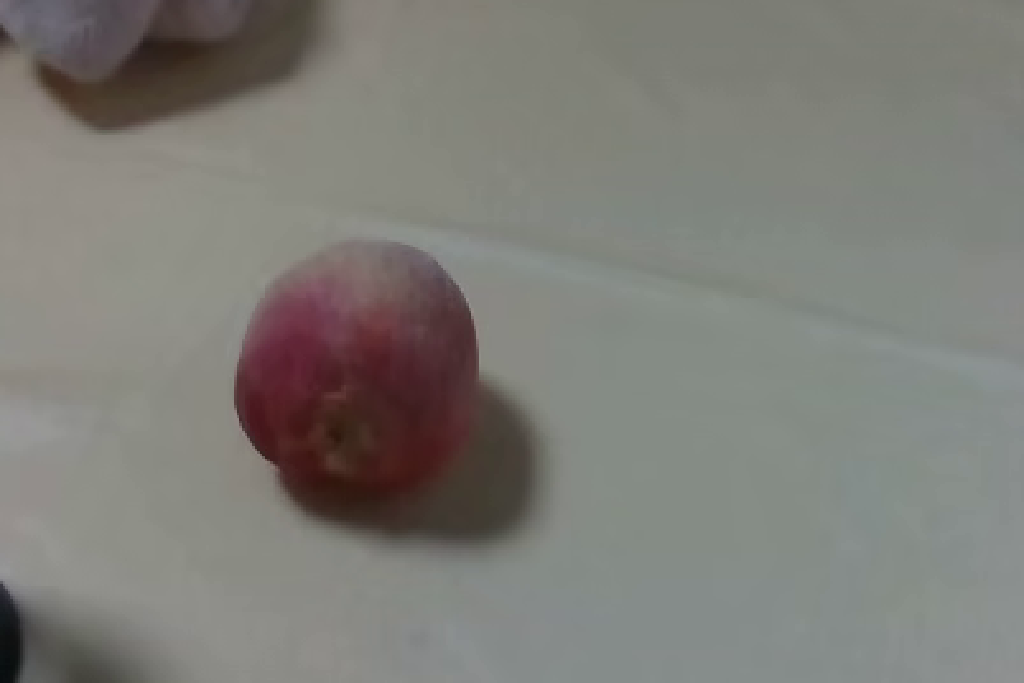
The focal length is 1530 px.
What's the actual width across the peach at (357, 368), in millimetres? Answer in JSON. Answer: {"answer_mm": 66}
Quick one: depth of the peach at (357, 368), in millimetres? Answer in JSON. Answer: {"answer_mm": 415}
